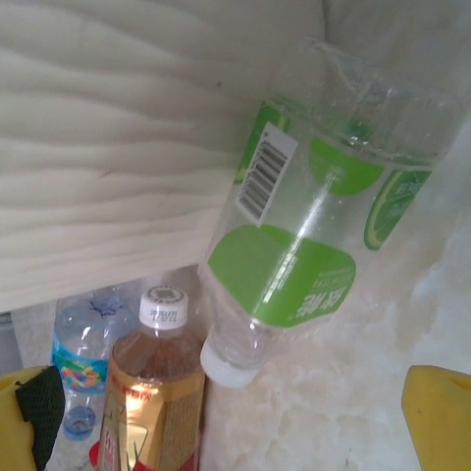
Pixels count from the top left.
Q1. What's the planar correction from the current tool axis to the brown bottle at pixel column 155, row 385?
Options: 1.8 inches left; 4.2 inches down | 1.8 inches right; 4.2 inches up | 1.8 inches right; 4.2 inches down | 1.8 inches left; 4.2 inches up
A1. 1.8 inches left; 4.2 inches down

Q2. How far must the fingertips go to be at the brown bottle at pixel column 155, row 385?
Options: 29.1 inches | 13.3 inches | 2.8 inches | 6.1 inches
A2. 6.1 inches

